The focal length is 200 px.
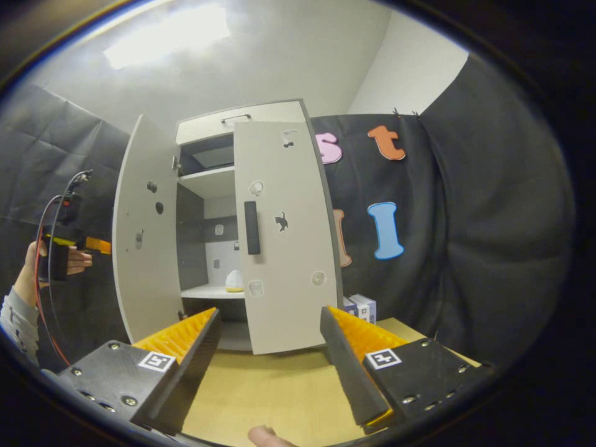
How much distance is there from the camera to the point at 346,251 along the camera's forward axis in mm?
972

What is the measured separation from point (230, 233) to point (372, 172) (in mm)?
825

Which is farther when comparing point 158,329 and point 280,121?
point 280,121

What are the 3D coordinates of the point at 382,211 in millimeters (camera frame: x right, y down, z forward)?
(447, -73, 969)

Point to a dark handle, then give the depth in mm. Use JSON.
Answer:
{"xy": [251, 226], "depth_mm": 491}

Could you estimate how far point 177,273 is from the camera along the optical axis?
518 millimetres

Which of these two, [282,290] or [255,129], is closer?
[282,290]

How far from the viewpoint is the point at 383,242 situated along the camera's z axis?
0.950 meters

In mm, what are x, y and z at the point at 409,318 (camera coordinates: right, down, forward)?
(663, 597, 876)

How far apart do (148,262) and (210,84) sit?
6.912 ft

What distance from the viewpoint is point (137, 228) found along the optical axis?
14.07 inches

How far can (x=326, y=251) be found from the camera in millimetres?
538

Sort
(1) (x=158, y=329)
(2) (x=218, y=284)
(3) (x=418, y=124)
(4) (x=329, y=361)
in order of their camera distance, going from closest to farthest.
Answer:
(1) (x=158, y=329) → (4) (x=329, y=361) → (2) (x=218, y=284) → (3) (x=418, y=124)

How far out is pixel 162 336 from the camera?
0.252ft

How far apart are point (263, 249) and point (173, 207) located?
1.156 feet

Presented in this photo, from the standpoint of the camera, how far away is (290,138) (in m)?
0.598

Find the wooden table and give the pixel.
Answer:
(268, 391)

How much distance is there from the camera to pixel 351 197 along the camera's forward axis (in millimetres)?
1003

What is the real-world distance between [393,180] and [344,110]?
77.43 inches
